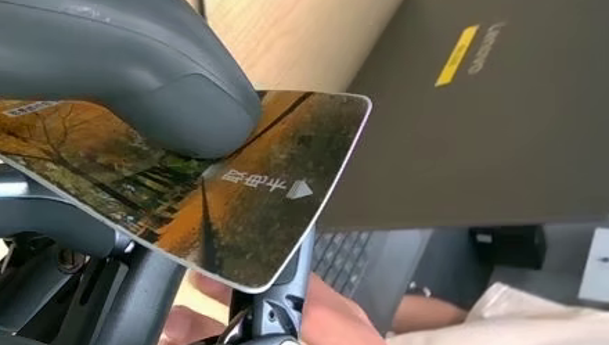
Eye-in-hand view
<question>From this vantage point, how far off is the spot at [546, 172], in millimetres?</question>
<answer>352 mm</answer>
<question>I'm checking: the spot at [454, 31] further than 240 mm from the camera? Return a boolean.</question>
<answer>True</answer>
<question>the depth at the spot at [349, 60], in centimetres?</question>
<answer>58.8 cm</answer>
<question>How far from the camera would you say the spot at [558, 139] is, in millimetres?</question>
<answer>367 mm</answer>
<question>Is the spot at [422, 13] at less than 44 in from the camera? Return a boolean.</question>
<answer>True</answer>
